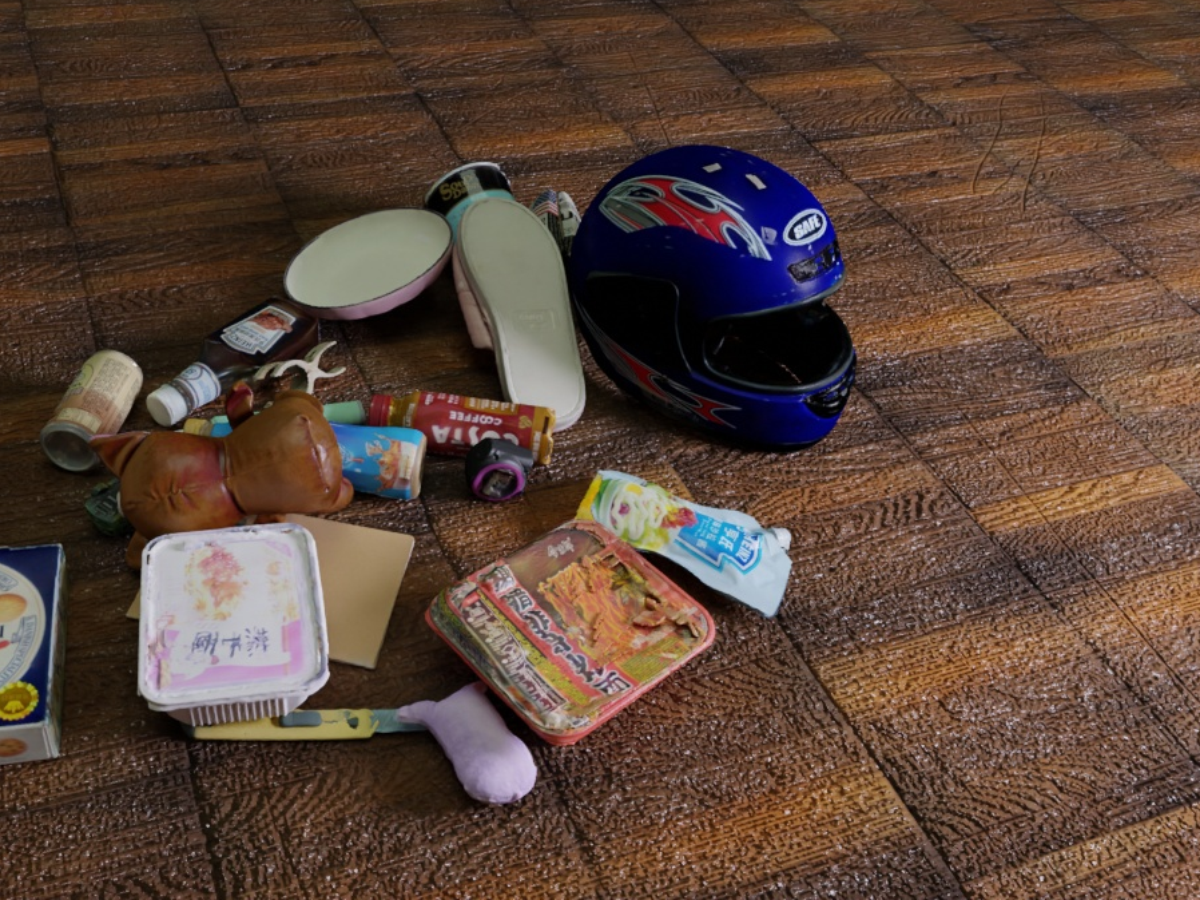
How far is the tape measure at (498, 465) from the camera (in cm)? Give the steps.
Edge pixels: (464, 465), (533, 465)
Physical span across the line of sight ≈ 6.3 cm
Span in pixels = 533 - 464 = 69 px
Focal length ≈ 1230 px
Distance = focal length · physical span / span in pixels = 1230 · 6.3 / 69 = 112.3 cm
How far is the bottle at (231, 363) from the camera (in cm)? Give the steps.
Edge pixels: (147, 410), (313, 317)
Physical span across the line of sight ≈ 18.9 cm
Span in pixels = √((313 - 147)² + (410 - 317)²) = 190 px
Distance = focal length · physical span / span in pixels = 1230 · 18.9 / 190 = 122.4 cm
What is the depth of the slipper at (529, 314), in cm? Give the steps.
Edge pixels: (488, 197), (565, 430)
Physical span across the line of sight ≈ 25.2 cm
Span in pixels = √((565 - 488)² + (430 - 197)²) = 245 px
Distance = focal length · physical span / span in pixels = 1230 · 25.2 / 245 = 126.5 cm
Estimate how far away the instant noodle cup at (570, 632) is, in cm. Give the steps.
Edge pixels: (486, 683), (652, 564)
Physical span across the line of sight ≈ 16.1 cm
Span in pixels = √((652 - 486)² + (683 - 564)²) = 204 px
Distance = focal length · physical span / span in pixels = 1230 · 16.1 / 204 = 97.1 cm
